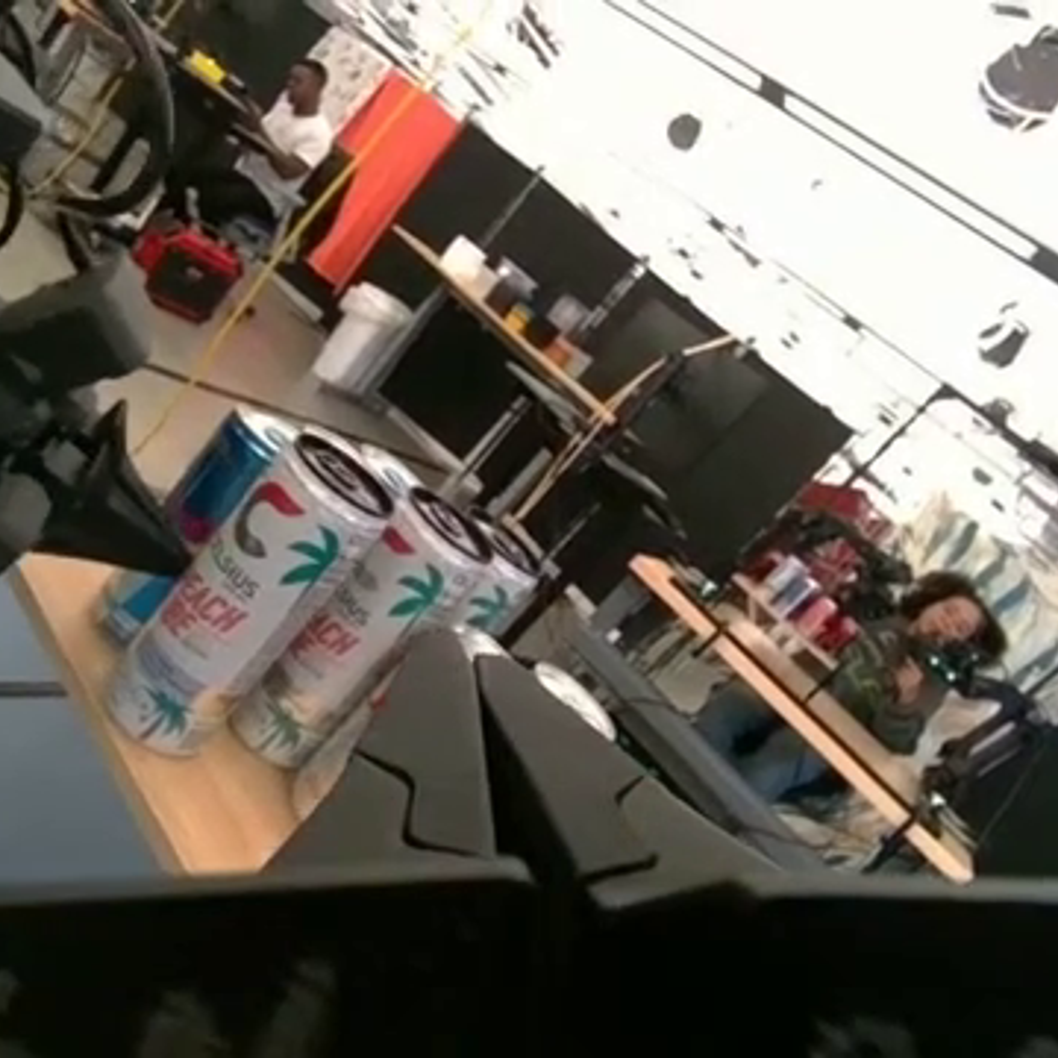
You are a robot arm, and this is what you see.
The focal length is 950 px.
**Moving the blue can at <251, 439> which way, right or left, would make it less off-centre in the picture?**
Right.

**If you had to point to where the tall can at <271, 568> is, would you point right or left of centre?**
Left.

